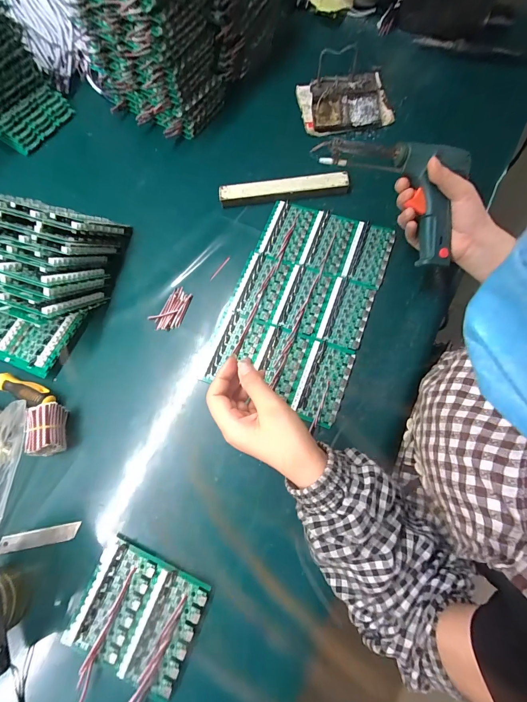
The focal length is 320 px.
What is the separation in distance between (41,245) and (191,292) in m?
0.19

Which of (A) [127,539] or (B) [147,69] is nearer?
(A) [127,539]

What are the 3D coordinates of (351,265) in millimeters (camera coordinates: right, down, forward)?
(125, -121, 450)

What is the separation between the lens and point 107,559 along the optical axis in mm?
349

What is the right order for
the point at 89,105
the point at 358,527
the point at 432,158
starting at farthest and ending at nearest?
1. the point at 89,105
2. the point at 432,158
3. the point at 358,527

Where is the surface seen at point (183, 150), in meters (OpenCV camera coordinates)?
(-0.134, -0.337, 0.530)

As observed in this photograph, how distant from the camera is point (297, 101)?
56.3 cm

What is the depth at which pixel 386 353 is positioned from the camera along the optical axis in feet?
1.36

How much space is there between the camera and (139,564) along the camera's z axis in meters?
0.35

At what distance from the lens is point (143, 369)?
427 mm

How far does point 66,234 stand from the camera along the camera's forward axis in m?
0.41

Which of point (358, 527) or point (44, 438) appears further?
point (44, 438)

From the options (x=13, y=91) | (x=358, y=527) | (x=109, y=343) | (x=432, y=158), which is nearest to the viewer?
(x=358, y=527)

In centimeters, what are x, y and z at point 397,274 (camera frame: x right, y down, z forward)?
(18.4, -10.5, 43.2)

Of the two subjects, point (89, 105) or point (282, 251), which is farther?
point (89, 105)

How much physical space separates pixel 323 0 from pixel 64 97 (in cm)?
51.6

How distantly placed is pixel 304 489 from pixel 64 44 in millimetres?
884

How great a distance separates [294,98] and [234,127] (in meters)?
0.12

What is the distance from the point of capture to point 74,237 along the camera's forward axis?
0.41 metres

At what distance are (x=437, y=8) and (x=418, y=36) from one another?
1.56 inches

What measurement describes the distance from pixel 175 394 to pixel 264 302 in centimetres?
17.4

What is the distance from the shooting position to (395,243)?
0.46 metres

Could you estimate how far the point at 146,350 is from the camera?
0.44 meters
